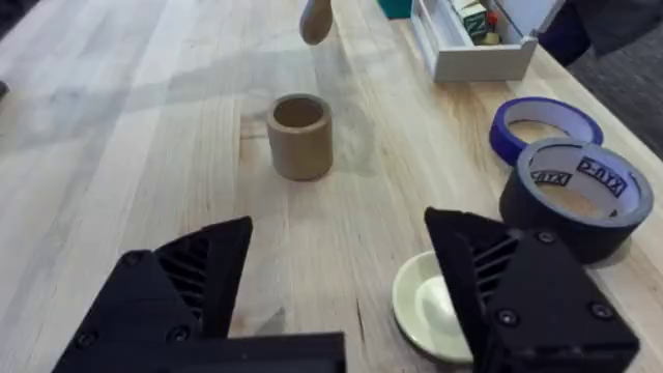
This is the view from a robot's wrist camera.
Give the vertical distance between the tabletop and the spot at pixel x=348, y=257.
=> About 0.0 inches
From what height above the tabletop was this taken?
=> About 10.1 inches
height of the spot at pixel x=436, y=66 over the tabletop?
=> About 0.8 inches
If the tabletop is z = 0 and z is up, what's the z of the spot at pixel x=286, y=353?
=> About 7.1 inches
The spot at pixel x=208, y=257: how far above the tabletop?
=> About 6.0 inches
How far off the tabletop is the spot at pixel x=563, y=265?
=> About 6.6 inches
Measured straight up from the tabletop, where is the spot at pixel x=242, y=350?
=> About 7.1 inches
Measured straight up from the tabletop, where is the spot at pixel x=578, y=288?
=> About 6.7 inches
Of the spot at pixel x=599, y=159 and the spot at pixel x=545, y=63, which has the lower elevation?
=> The spot at pixel x=545, y=63
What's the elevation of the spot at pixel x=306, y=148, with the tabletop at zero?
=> About 1.5 inches
